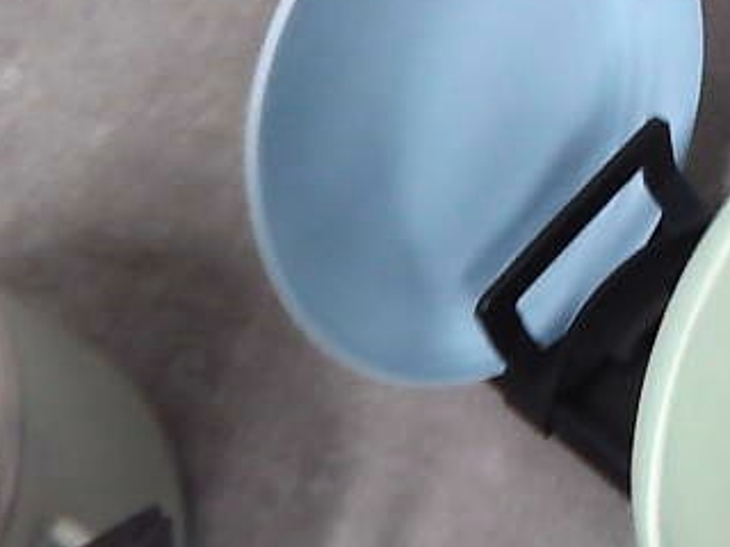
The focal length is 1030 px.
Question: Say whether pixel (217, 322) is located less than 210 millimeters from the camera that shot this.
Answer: Nope

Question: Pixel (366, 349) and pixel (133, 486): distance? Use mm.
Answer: 100 millimeters

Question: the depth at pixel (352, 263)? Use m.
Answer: 0.373 meters

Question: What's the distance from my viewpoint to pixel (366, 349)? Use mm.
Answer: 379 millimeters

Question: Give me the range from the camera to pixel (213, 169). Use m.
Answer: 0.543 meters

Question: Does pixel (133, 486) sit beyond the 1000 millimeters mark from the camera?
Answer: Nope

